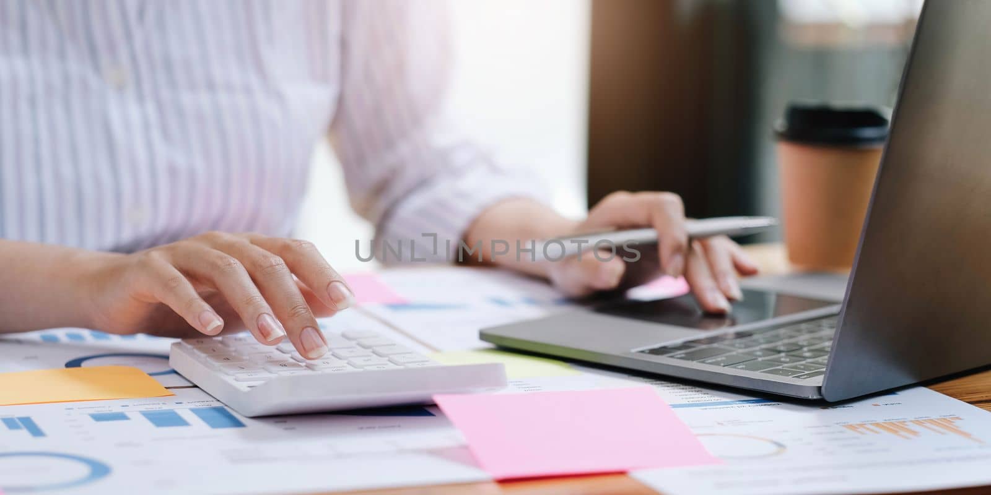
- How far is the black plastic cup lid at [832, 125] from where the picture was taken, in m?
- ~1.024 meters
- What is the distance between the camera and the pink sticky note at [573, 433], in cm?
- ~58.4 centimeters
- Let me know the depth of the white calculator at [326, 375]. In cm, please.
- ~60.2 centimeters
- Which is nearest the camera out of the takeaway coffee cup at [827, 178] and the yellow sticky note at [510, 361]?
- the yellow sticky note
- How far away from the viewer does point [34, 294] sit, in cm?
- ~74.4 centimeters
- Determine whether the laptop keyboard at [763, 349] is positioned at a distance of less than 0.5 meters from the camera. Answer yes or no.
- no
